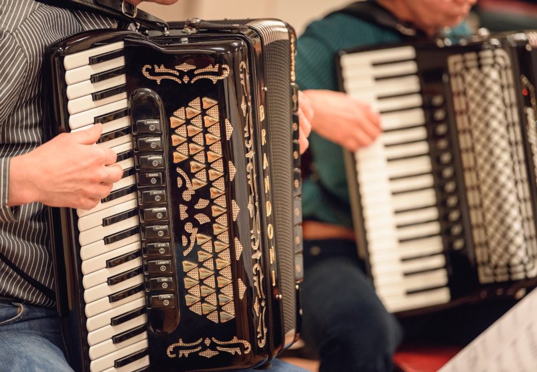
Please tell me the depth of the green knit sweater as seen from the camera. Reply in plain English. -> In camera coordinates, the green knit sweater has a depth of 1.92 metres.
Please report the distance between the lens and the accordion keyboard at 398,183. Reply in plain English. -> From where the picture was taken, the accordion keyboard at 398,183 is about 1.88 metres away.
What's nearer the camera in this picture, the black piano key at 119,193 or point 389,111? Reply in plain English. -> Weighing the black piano key at 119,193 against point 389,111 for camera distance, the nearer is the black piano key at 119,193.
What's the camera depth reading for point 532,205? Reply in plain English. -> Point 532,205 has a depth from the camera of 1.90 metres.
Please verify whether the lens is less than 3 metres from the white piano key at 378,56. Write 1 for yes and 0 for no. -> 1
Point 72,186 and point 446,249: which is further from the camera? Reply in plain English. -> Of point 72,186 and point 446,249, the more distant from the viewpoint is point 446,249.
